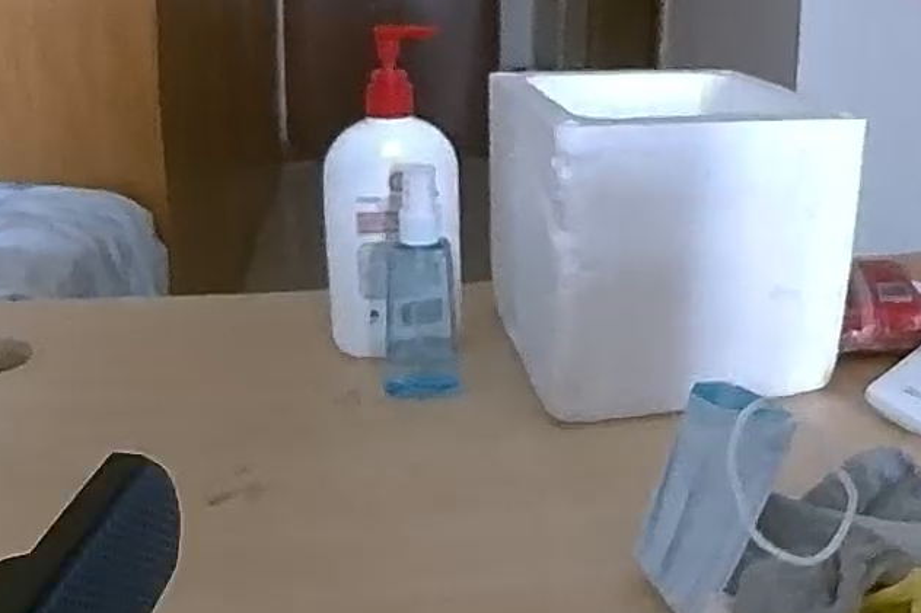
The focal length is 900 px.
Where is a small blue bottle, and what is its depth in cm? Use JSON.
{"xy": [423, 299], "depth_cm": 48.0}
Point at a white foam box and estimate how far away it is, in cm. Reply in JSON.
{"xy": [675, 219], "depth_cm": 44.0}
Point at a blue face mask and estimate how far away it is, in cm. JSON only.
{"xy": [732, 443], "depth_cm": 29.0}
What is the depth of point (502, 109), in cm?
53.6
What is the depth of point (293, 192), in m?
3.557
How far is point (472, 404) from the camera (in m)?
0.483
